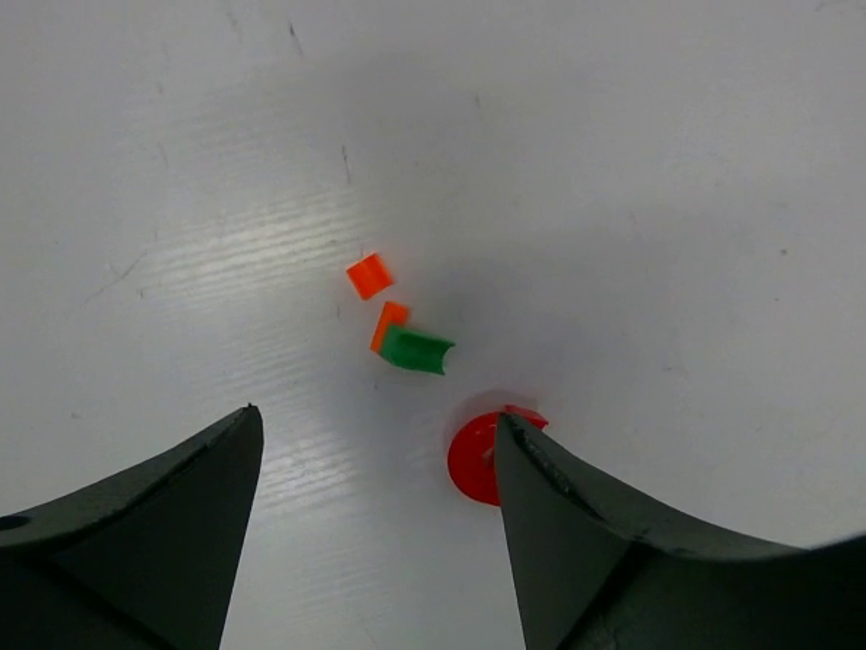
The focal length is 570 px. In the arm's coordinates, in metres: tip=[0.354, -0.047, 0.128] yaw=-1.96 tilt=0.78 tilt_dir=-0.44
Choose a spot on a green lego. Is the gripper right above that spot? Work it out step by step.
Green lego: at (411, 349)
Where the gripper would land: (376, 364)
Error right in the image ≈ 0.015 m
Error up in the image ≈ 0.008 m
Image right, in the arm's axes = (cos(yaw), sin(yaw)) = (cos(-1.96), sin(-1.96)) = (-0.379, -0.925)
Image up, in the arm's axes = (-sin(yaw), cos(yaw)) = (0.925, -0.379)
Move = error right × image right + error up × image up = 0.015 × (-0.379, -0.925) + 0.008 × (0.925, -0.379) = (0.002, -0.017) m
Target = tip + move = (0.354, -0.047) + (0.002, -0.017) = (0.356, -0.064) m
Distance to move = √(0.002² + (-0.017)²) = 0.017 m
Lined up (within 0.02 m)? 0.017 < 0.02, so yes
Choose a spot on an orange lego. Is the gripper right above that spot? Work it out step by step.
Orange lego: at (369, 275)
Where the gripper would land: (376, 364)
Error right in the image ≈ -0.004 m
Error up in the image ≈ 0.041 m
Image right, in the arm's axes = (cos(yaw), sin(yaw)) = (cos(-1.96), sin(-1.96)) = (-0.379, -0.925)
Image up, in the arm's axes = (-sin(yaw), cos(yaw)) = (0.925, -0.379)
Move = error right × image right + error up × image up = -0.004 × (-0.379, -0.925) + 0.041 × (0.925, -0.379) = (0.039, -0.012) m
Target = tip + move = (0.354, -0.047) + (0.039, -0.012) = (0.393, -0.059) m
Distance to move = √(0.039² + (-0.012)²) = 0.041 m
Lined up (within 0.02 m)? 0.041 ≥ 0.02, so no
